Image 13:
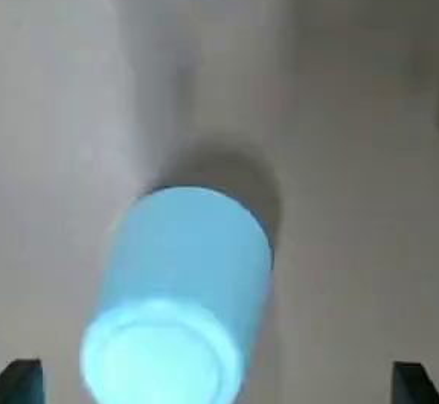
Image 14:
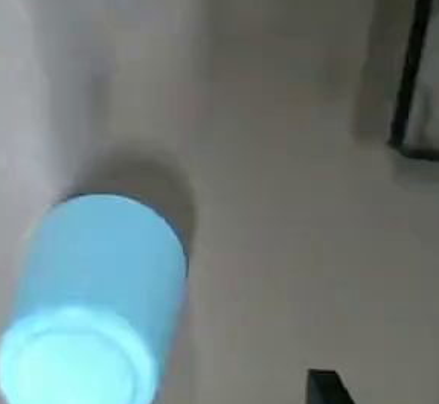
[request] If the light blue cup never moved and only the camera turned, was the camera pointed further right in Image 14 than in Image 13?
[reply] yes
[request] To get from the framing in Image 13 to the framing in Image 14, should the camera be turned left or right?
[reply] right
